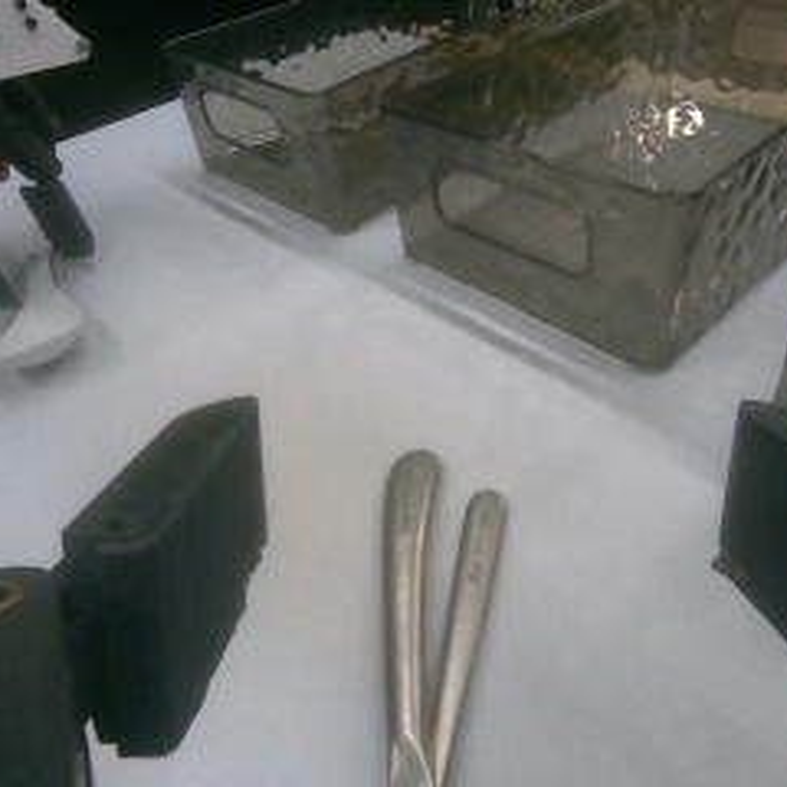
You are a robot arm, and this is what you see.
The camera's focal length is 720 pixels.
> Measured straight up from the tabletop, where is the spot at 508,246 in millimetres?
Its height is 33 mm.
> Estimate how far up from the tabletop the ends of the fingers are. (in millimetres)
I'd estimate 111 mm.
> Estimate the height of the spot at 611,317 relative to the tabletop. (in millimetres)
It's 21 mm up.
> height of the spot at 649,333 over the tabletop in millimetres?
It's 19 mm up.
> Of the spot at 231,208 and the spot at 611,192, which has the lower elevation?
It's the spot at 231,208.
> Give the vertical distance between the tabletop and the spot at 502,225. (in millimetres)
It's 41 mm up.
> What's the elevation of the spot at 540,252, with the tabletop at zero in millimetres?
Its height is 35 mm.
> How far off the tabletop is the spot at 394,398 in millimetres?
Its height is 0 mm.
